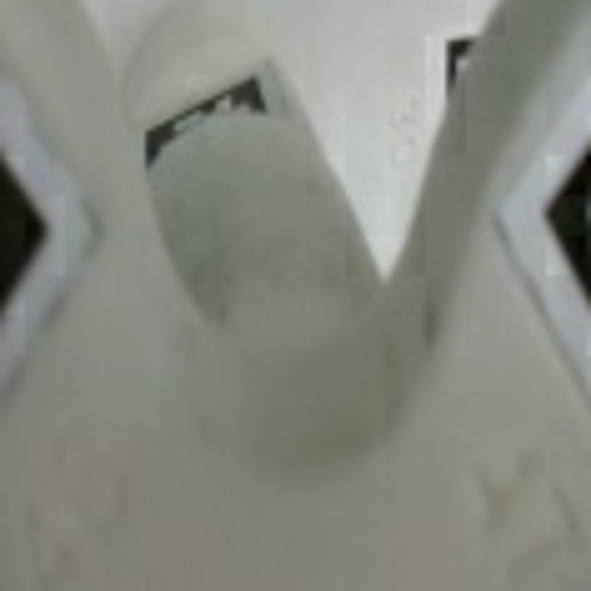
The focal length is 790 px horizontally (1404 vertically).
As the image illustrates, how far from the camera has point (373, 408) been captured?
65 millimetres

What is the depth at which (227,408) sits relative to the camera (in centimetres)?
6.5

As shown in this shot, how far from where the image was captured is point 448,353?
6.2 cm

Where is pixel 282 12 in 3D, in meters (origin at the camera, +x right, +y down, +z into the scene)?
(-0.003, -0.033, 0.164)

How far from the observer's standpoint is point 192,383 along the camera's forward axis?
6.3 centimetres

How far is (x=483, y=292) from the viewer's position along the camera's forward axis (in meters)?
0.06

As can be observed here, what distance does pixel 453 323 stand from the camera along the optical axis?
0.06 meters

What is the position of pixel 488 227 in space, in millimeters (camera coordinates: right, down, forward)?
(14, -3, 59)

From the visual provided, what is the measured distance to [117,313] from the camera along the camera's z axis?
60 millimetres

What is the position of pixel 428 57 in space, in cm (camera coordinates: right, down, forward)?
(2.9, -2.9, 17.2)

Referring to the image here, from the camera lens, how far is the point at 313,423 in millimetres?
66

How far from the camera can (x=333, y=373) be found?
6.8 centimetres
